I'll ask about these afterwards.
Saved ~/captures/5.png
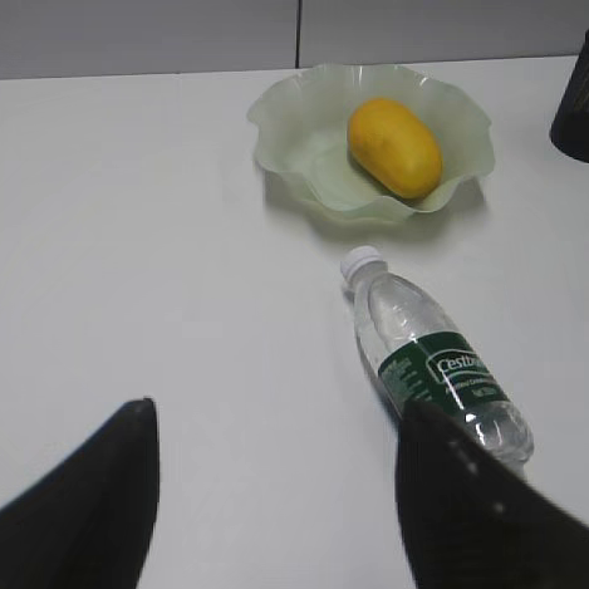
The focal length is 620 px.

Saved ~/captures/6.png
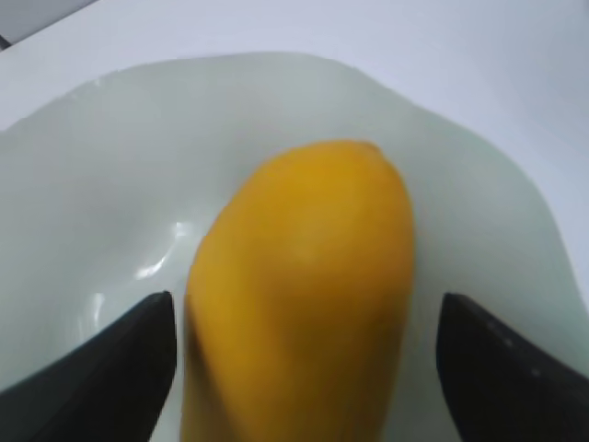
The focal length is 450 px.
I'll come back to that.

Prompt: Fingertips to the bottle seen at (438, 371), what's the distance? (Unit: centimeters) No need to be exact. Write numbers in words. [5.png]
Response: Twenty-six centimetres.

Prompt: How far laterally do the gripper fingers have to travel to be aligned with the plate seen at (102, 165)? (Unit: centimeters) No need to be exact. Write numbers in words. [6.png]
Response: Left by seven centimetres.

